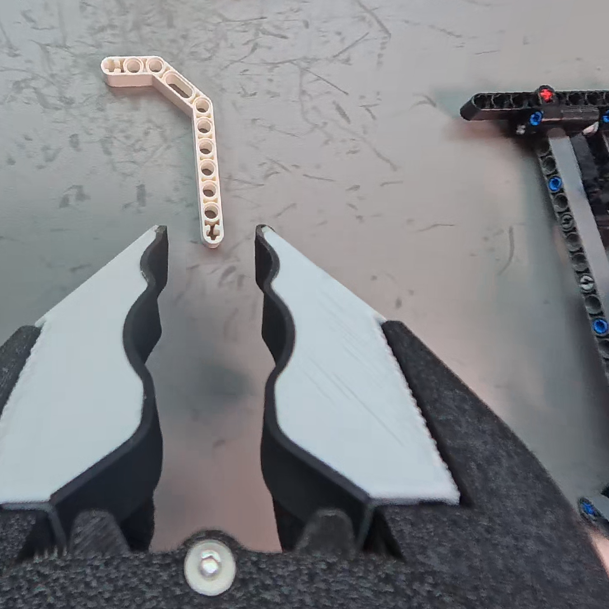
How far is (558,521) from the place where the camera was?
2.78 inches

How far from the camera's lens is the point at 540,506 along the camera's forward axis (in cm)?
7.2

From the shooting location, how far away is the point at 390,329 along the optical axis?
0.10m

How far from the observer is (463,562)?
0.06 metres

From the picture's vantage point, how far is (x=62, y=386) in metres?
0.07

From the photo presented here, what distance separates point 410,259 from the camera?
0.18 meters

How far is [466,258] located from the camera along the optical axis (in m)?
0.19

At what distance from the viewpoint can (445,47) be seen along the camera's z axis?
0.650 ft

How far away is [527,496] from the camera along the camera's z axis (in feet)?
0.24
